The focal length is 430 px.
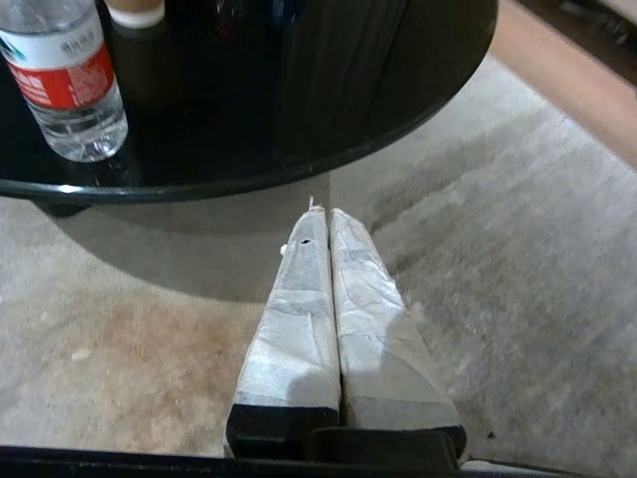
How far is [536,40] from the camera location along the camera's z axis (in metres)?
1.378

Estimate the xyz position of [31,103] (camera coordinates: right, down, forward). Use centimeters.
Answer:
(-20.3, -9.6, 29.0)

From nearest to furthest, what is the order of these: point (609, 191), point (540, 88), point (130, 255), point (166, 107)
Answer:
point (166, 107) < point (130, 255) < point (609, 191) < point (540, 88)

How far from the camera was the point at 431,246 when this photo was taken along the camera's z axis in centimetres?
89.9

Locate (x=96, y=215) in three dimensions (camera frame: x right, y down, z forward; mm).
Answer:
(-422, -45, 788)

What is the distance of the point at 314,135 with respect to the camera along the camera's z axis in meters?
0.405

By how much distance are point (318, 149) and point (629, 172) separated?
1.073 meters

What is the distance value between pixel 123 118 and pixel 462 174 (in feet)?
2.732

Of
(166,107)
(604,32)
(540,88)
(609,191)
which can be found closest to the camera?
(166,107)

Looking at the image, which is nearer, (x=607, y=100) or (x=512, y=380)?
(x=512, y=380)

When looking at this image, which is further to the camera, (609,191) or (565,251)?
(609,191)

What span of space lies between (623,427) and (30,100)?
3.214 ft

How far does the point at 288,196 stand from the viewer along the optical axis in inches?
35.25

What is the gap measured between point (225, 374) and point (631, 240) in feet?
3.075

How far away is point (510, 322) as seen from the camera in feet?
2.768

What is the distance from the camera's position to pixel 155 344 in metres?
0.691

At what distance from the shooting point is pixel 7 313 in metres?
0.668

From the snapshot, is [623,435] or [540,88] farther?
[540,88]

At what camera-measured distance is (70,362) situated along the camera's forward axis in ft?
2.137

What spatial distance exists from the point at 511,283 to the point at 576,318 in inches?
5.37

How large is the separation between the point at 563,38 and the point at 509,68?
0.290 m

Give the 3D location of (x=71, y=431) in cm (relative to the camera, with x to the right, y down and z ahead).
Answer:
(-36.5, 28.6, 60.4)

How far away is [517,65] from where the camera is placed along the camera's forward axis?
1292 mm
